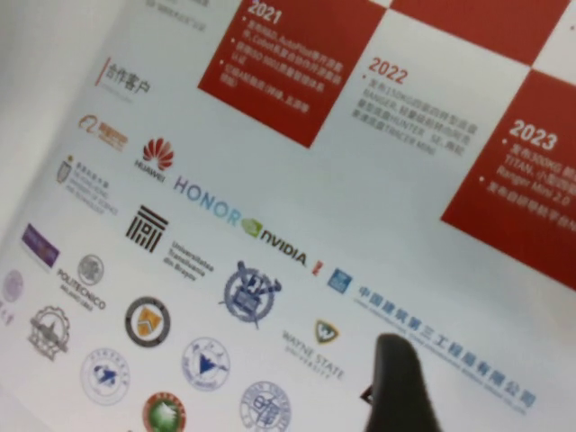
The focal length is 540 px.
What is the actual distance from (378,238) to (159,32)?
0.120 metres

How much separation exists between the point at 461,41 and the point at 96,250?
15.4 centimetres

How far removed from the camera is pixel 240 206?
198 mm

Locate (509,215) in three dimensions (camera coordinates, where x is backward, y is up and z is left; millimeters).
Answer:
(-164, 4, -66)

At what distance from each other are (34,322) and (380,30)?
176 millimetres

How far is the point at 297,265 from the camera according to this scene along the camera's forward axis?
0.618ft

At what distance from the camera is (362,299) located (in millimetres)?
179

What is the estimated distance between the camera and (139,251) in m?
0.212

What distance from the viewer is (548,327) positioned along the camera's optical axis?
157 mm

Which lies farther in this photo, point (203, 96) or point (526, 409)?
point (203, 96)

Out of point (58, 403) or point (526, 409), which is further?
point (58, 403)

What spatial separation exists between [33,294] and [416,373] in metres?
0.182

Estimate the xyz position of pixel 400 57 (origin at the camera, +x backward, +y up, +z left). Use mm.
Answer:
(-182, 57, -38)

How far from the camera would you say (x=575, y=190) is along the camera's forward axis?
157mm

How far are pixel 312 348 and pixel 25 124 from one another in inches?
6.12

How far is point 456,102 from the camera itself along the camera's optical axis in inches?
6.85

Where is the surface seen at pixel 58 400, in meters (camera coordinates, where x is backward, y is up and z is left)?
(-0.219, -0.069, 0.091)

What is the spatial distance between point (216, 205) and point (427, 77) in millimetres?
85

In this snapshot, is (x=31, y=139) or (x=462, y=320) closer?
(x=462, y=320)

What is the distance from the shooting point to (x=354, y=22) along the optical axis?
0.188m

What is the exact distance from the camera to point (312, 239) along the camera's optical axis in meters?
0.188
